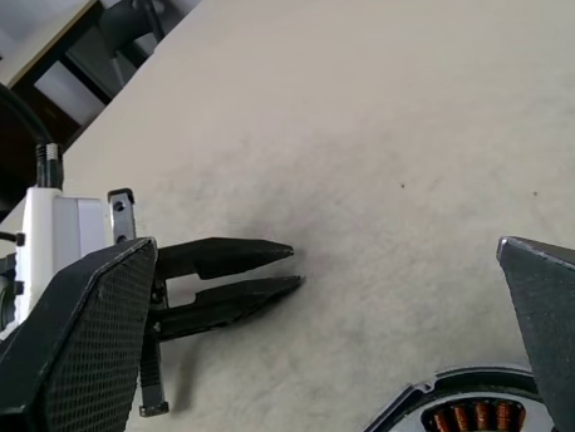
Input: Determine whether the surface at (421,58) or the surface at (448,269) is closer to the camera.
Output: surface at (448,269)
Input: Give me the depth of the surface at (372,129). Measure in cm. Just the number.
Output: 28.5
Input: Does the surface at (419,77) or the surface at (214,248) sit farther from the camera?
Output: surface at (419,77)
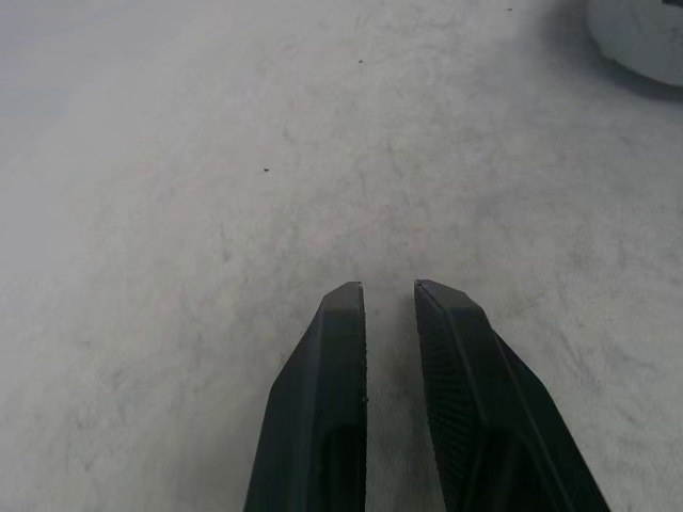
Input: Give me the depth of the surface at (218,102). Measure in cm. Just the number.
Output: 19.0
